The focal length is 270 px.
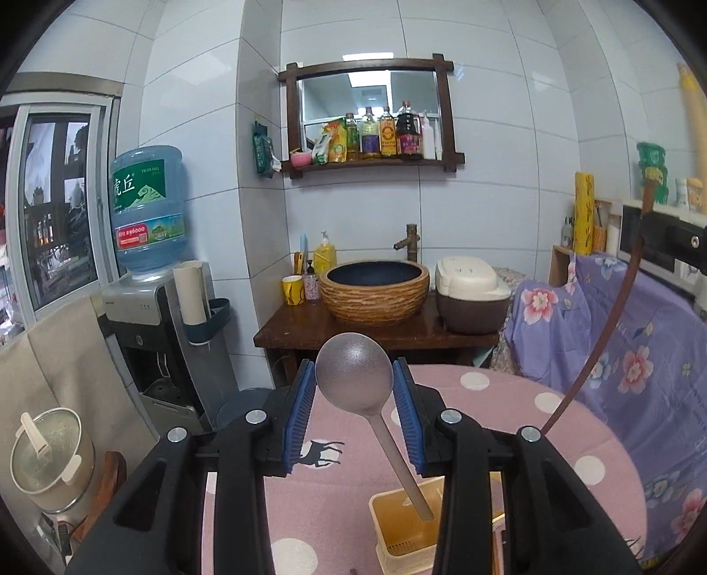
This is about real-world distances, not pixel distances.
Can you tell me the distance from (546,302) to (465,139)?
762 millimetres

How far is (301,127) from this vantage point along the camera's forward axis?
1020mm

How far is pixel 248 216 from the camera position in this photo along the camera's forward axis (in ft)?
2.736

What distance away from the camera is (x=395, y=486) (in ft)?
1.120

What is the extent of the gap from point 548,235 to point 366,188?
0.916m

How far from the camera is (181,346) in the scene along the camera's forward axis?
690 mm

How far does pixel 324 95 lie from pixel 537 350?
131.0cm

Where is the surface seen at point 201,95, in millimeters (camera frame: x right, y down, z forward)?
(-534, -701, 636)

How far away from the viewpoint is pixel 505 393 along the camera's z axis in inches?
19.89

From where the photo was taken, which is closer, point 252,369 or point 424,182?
point 252,369

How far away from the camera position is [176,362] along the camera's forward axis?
2.206 ft

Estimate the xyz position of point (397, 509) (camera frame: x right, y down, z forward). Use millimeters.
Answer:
(43, 212, 208)

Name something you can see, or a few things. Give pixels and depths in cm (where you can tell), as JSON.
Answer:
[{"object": "rice cooker", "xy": [471, 296], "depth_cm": 70.0}, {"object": "cream utensil holder", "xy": [400, 560]}, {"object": "grey spoon", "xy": [354, 371], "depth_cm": 11.9}, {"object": "woven basin", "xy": [374, 292], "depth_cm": 78.8}, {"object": "purple floral cover", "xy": [619, 345]}, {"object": "water dispenser", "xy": [146, 309]}]

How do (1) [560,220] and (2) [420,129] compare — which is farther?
(1) [560,220]

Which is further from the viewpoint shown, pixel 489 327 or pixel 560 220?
pixel 560 220

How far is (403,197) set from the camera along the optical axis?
109.3 cm

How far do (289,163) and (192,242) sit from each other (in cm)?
51.3

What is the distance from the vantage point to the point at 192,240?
0.825m
